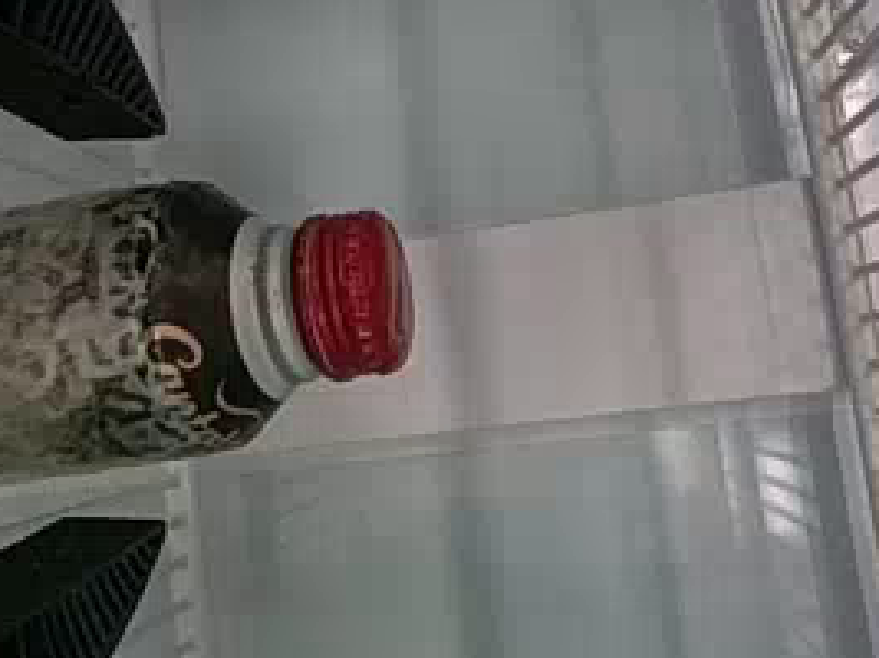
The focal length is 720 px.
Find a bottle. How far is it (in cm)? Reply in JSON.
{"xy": [90, 333], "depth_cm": 14.3}
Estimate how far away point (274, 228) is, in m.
0.160
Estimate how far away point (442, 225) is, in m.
0.318
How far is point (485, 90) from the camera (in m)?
0.318
